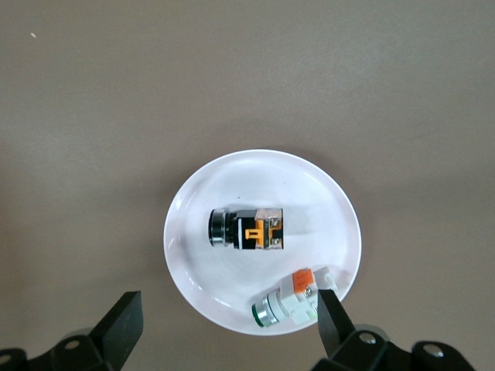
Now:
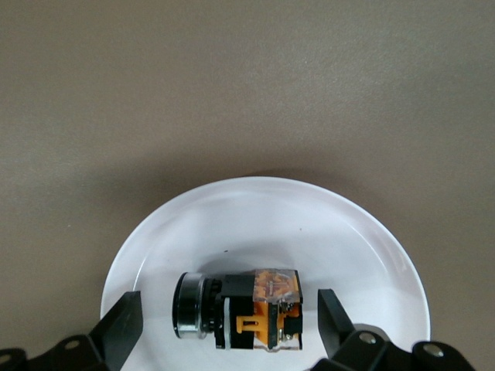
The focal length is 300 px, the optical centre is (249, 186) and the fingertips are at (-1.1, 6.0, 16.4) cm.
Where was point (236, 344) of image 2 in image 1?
[245, 246]
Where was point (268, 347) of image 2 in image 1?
[264, 247]
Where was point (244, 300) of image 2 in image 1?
[249, 219]
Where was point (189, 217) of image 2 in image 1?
[216, 176]
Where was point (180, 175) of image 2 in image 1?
[210, 151]
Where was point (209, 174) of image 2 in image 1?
[228, 149]
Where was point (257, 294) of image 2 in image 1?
[257, 217]
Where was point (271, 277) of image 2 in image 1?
[266, 211]
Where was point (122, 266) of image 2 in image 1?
[177, 205]
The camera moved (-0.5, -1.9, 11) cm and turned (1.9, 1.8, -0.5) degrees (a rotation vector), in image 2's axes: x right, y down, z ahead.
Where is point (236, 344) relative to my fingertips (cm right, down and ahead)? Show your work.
Same point in image 1: (245, 246)
Lens distortion: small
Without the rotation = (245, 246) rotated by (-1.9, -1.8, 0.5) degrees = (235, 256)
Disparity in y = 256 - 344 = -88 px
Pixels from centre = 256 - 186 = 70 px
Depth = (focal length × move down - pixels from centre × move ahead) / disparity = (300 × (-1.9) - 70 × 11) / (-88) = (-570 - 770) / (-88) = -1340 / (-88) = 15.2 cm
Right of the camera = (x - centre x) × depth / focal length = (236 - 249) × 15.2 / 300 = -0.7 cm
Down from the camera = (y - centre y) × depth / focal length = (344 - 186) × 15.2 / 300 = 8.0 cm
From the fingertips = (right, down, depth) - fingertips = (-0.7, 8.0, 15.2) - (-1.1, 6.0, 16.4) = (0.4, 2.0, -1.2) cm
Is that point where the fingertips would close? no
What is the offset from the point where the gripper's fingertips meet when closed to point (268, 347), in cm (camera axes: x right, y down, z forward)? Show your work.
Same point in image 1: (264, 247)
Lens distortion: small
Without the rotation = (264, 247) rotated by (-1.9, -1.8, 0.5) degrees = (254, 257)
Disparity in y = 257 - 347 = -90 px
Pixels from centre = 257 - 186 = 71 px
Depth = (focal length × move down - pixels from centre × move ahead) / disparity = (300 × (-1.9) - 71 × 11) / (-90) = (-570 - 781) / (-90) = -1351 / (-90) = 15.0 cm
Right of the camera = (x - centre x) × depth / focal length = (268 - 249) × 15.0 / 300 = 0.9 cm
Down from the camera = (y - centre y) × depth / focal length = (347 - 186) × 15.0 / 300 = 8.1 cm
From the fingertips = (right, down, depth) - fingertips = (0.9, 8.1, 15.0) - (-1.1, 6.0, 16.4) = (2.0, 2.1, -1.4) cm
Is that point where the fingertips would close? no
